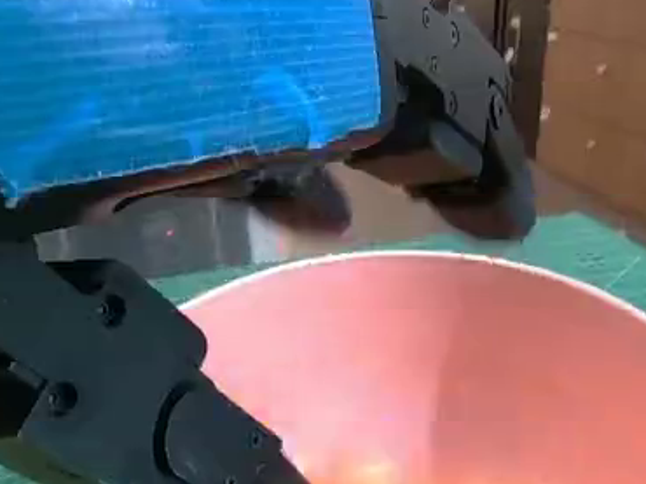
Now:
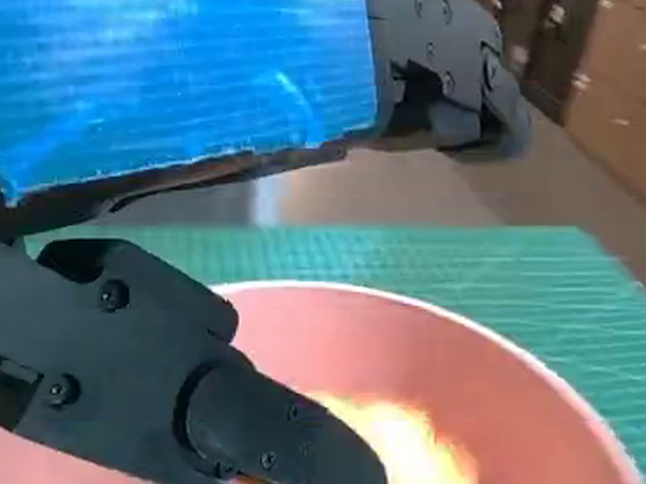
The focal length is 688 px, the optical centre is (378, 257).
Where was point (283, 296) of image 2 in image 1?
[329, 274]
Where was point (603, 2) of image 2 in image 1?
[551, 36]
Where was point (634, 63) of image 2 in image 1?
[592, 86]
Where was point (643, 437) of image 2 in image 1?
out of view
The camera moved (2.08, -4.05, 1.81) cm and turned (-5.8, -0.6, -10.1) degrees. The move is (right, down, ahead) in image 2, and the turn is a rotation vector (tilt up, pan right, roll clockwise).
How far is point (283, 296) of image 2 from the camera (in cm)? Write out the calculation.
Match in image 1: (329, 274)
Lens distortion: small
With the camera's turn undone = (329, 274) rotated by (5.8, 0.6, 10.1) degrees = (340, 196)
Disparity in y = 196 − 296 = -100 px
Pixels from centre = 196 − 257 = -61 px
Depth = (focal length × move down − pixels from centre × move ahead) / disparity = (688 × (-4.05) − (-61) × 1.81) / (-100) = (-2786.4 − (-110.41)) / (-100) = -2675.99 / (-100) = 26.8 cm
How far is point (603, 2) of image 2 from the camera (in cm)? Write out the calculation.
Match in image 1: (551, 36)
Lens distortion: small
With the camera's turn undone = (551, 36) rotated by (5.8, 0.6, 10.1) degrees = (609, -8)
Disparity in y = -8 − 2 = -10 px
Pixels from centre = -8 − 257 = -265 px
Depth = (focal length × move down − pixels from centre × move ahead) / disparity = (688 × (-4.05) − (-265) × 1.81) / (-10) = (-2786.4 − (-479.65)) / (-10) = -2306.75 / (-10) = 230.7 cm
